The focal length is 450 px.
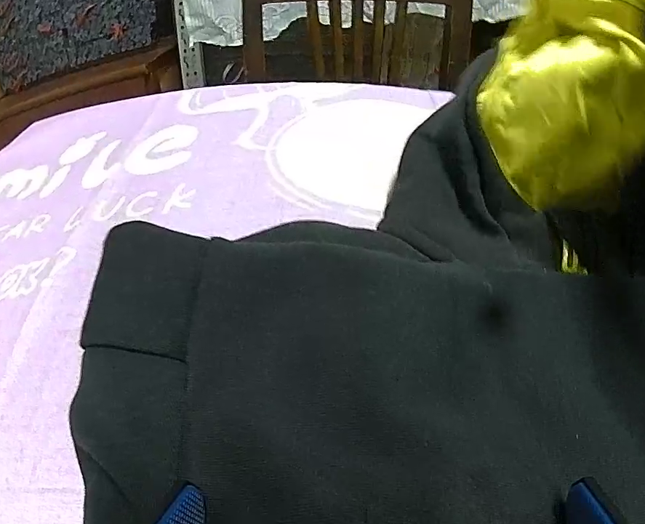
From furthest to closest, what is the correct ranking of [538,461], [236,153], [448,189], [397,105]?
[397,105]
[236,153]
[448,189]
[538,461]

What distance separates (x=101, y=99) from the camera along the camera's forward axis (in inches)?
33.47

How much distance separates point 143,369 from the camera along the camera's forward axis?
0.422 ft

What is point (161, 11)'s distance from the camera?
89.0cm

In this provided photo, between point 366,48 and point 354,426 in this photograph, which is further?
point 366,48

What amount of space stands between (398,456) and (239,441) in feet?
0.142

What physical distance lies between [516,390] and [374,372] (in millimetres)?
43

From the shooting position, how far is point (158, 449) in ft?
0.375

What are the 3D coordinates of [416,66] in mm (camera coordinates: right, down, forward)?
(151, -355, 732)

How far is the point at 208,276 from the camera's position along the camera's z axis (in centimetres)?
14.6

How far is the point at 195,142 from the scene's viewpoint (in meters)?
0.298

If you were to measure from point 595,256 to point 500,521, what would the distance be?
13.8cm

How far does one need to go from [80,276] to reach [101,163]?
12.6 centimetres

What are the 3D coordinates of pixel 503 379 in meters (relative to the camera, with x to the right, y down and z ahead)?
(0.054, 0.034, 0.122)

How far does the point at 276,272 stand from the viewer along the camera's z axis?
143mm

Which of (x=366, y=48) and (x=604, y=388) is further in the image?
(x=366, y=48)

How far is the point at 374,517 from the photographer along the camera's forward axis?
9.7 cm

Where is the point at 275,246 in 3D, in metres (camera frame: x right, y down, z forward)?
(-0.015, -0.005, 0.149)

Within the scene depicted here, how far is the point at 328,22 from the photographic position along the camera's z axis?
60.4cm

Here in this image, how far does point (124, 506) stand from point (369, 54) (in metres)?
0.681

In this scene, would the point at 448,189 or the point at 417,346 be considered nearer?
the point at 417,346

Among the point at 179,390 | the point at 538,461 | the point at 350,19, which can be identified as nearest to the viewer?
the point at 538,461

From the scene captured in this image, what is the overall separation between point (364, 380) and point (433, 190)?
0.395 feet
